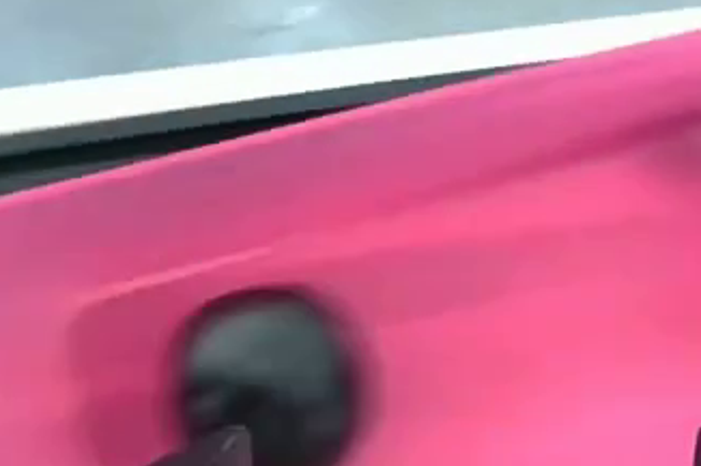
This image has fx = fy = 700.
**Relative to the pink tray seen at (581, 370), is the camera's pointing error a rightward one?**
No.

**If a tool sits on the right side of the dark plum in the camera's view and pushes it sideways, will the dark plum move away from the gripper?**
Yes.

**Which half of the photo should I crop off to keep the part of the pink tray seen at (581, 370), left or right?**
Left.

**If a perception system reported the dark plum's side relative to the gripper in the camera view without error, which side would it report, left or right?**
Left.

